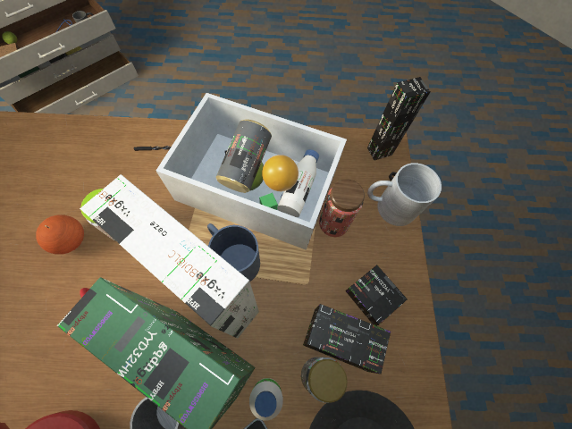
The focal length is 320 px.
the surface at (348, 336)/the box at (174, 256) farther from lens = the surface at (348, 336)
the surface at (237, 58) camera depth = 215.7 centimetres
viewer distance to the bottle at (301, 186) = 60.2 centimetres
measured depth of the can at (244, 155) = 56.2 centimetres
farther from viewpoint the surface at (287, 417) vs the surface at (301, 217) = the surface at (301, 217)
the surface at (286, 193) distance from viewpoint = 60.0 centimetres
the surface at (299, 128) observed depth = 62.6 centimetres
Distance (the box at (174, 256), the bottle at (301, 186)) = 31.1 centimetres
